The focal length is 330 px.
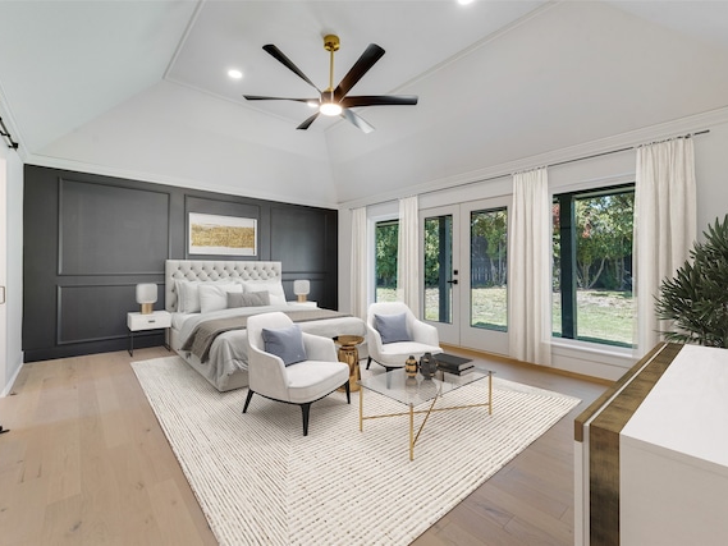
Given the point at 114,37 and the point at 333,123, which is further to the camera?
the point at 333,123

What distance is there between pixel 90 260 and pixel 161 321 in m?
1.30

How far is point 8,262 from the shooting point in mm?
3288

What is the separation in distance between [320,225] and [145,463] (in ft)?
18.2

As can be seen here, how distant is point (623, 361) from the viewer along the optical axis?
3.73 m

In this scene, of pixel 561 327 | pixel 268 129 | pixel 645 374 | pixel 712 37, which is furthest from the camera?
pixel 268 129

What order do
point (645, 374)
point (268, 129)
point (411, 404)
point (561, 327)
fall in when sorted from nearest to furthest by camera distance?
point (645, 374)
point (411, 404)
point (561, 327)
point (268, 129)

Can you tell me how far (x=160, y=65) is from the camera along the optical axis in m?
3.61

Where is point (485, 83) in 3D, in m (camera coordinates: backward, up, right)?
(-3.78, 2.12, 1.36)

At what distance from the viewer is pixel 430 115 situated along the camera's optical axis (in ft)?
14.6

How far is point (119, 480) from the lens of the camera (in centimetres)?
193

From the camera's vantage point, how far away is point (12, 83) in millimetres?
2539

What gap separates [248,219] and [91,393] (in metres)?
3.62

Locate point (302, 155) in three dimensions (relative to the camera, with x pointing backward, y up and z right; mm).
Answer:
(-5941, 2111, -1113)

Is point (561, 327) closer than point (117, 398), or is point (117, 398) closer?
point (117, 398)

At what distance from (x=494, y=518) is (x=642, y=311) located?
297 centimetres

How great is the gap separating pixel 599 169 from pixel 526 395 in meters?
2.70

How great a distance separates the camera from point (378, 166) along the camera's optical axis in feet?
19.1

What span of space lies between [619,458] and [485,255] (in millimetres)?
4427

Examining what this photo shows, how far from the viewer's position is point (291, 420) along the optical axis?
2713mm

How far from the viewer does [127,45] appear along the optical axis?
2.82m

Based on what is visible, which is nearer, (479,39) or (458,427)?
(458,427)

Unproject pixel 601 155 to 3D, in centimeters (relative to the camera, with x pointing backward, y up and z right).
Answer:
(-387, 134, 270)
